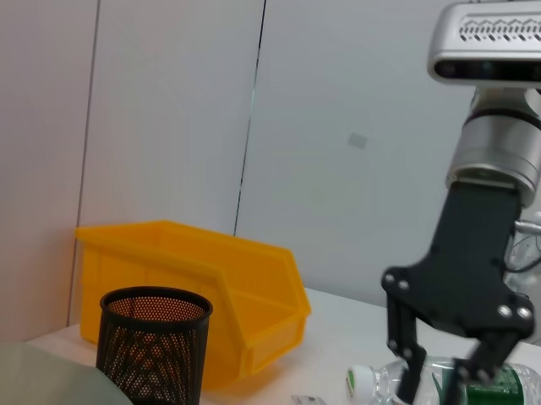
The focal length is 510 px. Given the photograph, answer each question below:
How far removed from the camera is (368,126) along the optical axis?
862 mm

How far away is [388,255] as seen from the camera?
2.835 ft

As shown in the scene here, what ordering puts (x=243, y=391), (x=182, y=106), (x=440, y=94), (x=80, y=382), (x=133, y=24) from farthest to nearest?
1. (x=440, y=94)
2. (x=182, y=106)
3. (x=133, y=24)
4. (x=243, y=391)
5. (x=80, y=382)

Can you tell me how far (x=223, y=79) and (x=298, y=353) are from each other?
439 millimetres

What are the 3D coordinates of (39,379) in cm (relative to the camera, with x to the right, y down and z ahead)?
(-15.8, 12.3, 36.5)

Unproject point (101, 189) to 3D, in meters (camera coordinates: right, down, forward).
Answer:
(-0.187, -0.018, 0.591)

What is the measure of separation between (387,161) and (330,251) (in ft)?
0.591

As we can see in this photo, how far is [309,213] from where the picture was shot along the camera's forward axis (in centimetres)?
90.0

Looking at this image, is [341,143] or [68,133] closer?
[68,133]

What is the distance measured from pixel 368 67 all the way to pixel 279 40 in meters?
0.163

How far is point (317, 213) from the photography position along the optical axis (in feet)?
2.938

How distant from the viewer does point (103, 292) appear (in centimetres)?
52.6

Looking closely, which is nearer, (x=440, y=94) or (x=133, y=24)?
(x=133, y=24)

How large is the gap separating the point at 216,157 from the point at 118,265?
35.6 centimetres

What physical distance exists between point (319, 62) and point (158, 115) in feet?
1.102

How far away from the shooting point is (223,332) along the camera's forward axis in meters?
0.449

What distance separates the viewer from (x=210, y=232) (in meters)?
0.619

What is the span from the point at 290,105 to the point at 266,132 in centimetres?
6.3

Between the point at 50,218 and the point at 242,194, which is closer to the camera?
the point at 50,218

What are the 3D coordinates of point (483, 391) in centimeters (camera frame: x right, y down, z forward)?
(18.7, 16.1, 44.7)

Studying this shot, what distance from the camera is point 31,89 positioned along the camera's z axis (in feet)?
1.585

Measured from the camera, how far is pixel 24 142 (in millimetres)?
485

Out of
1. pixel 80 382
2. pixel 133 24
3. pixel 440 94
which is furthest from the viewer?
pixel 440 94
